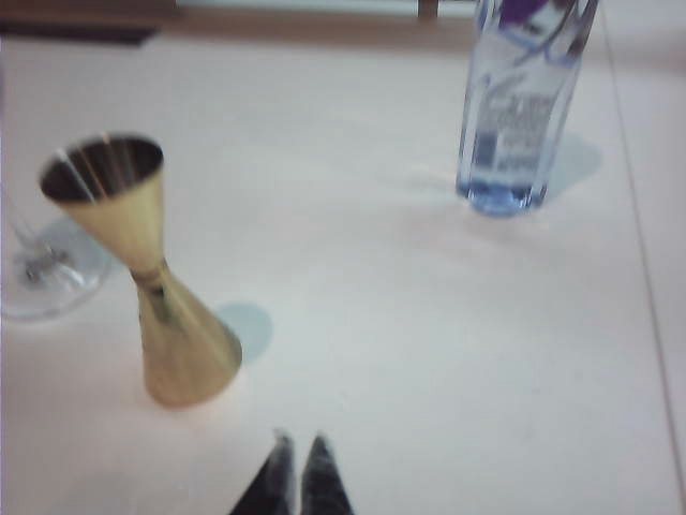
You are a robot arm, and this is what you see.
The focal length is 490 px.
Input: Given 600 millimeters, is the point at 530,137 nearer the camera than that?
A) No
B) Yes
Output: B
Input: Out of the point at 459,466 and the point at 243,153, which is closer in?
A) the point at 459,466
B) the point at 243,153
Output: A
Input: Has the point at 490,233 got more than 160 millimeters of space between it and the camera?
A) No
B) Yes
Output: B
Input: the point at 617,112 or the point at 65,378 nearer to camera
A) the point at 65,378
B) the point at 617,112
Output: A
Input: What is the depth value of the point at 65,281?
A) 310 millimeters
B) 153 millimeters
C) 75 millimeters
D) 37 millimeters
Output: A
